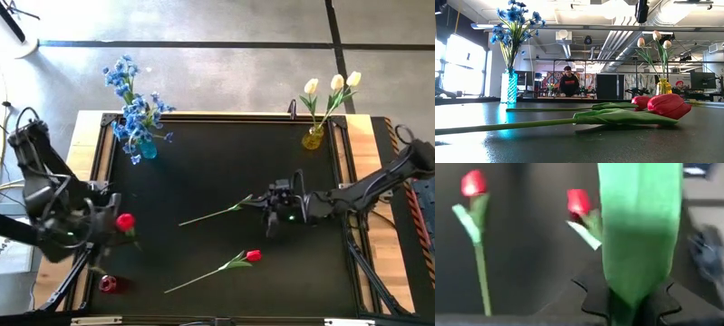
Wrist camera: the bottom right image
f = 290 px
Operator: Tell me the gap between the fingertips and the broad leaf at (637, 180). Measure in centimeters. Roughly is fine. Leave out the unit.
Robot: 5
